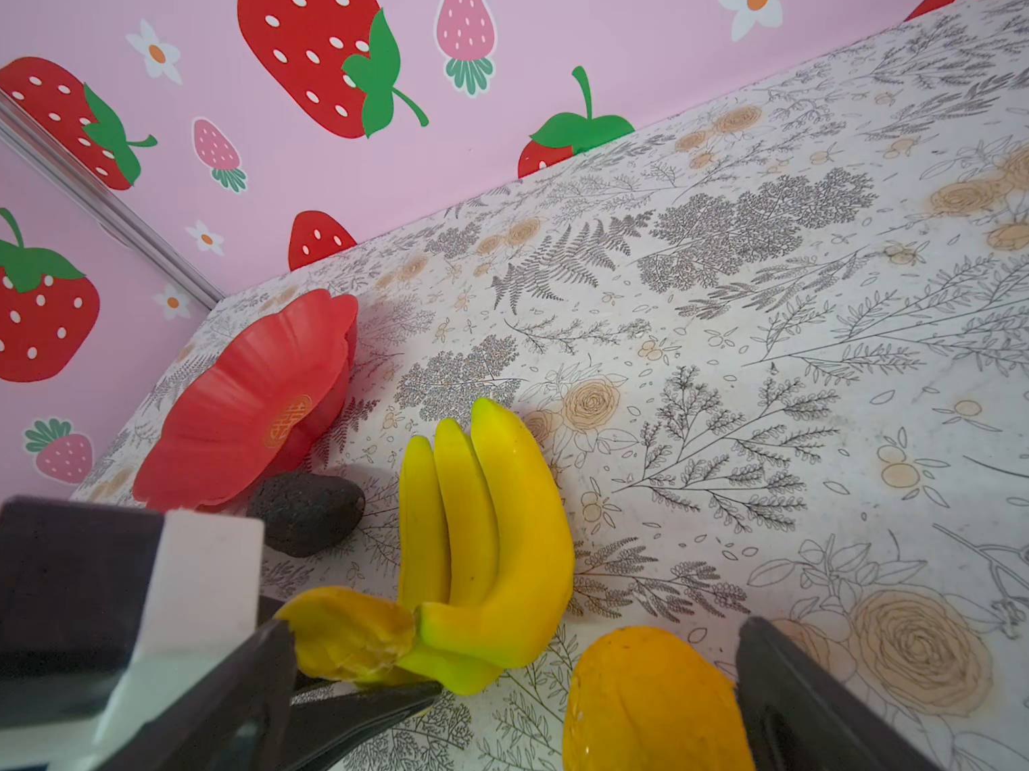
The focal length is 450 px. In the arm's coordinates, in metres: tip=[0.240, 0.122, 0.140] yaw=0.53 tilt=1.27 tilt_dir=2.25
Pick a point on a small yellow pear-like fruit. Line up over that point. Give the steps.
Small yellow pear-like fruit: at (648, 716)
Spot straight below the gripper: (608, 711)
Offset right in the image ≈ 0.012 m
Offset up in the image ≈ -0.002 m
Image right, in the arm's axes = (cos(yaw), sin(yaw)) = (cos(0.53), sin(0.53)) = (0.863, 0.506)
Image up, in the arm's axes = (-sin(yaw), cos(yaw)) = (-0.506, 0.863)
Move = offset right × image right + offset up × image up = 0.012 × (0.863, 0.506) + (-0.002) × (-0.506, 0.863) = (0.011, 0.004) m
Target = tip + move = (0.240, 0.122) + (0.011, 0.004) = (0.251, 0.126) m
Distance to move = √(0.011² + 0.004²) = 0.012 m
Lined up before the move (within 0.02 m)? 0.012 < 0.02, so yes
